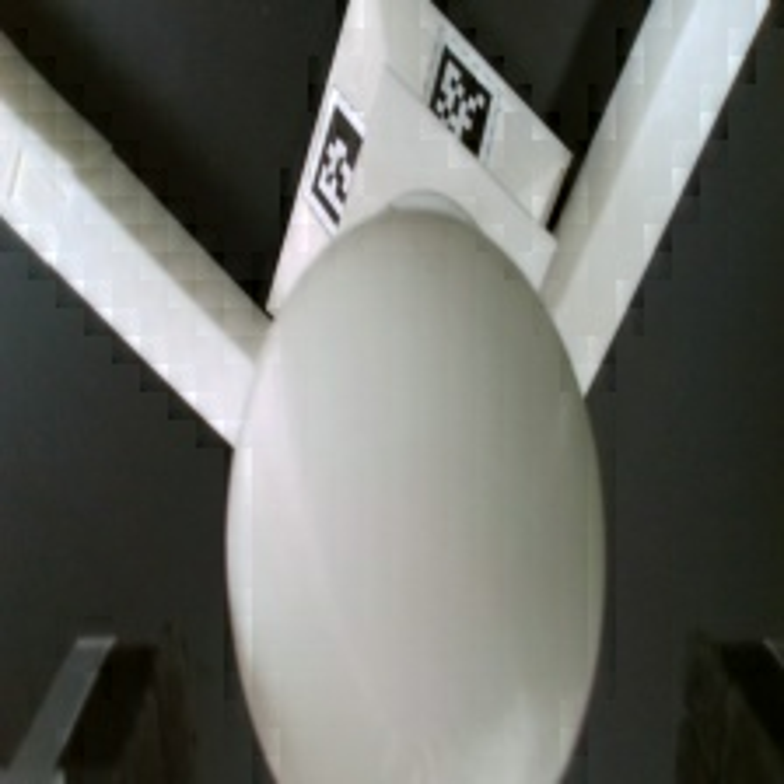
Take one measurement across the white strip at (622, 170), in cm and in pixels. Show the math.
Real span ~ 3.2 cm
Edges: (588, 154), (677, 195)
Apparent span = sqrt((677 - 588)**2 + (195 - 154)**2) = 98 px
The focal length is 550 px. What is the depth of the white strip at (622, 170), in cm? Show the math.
Distance from the camera = focal length * real span / apparent span = 550 * 3.2 / 98 = 18.0 cm
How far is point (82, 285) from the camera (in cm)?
18.3
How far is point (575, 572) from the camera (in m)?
0.085
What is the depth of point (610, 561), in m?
0.247
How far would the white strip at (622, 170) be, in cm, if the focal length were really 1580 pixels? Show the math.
Distance from the camera = focal length * real span / apparent span = 1580 * 3.2 / 98 = 51.6 cm
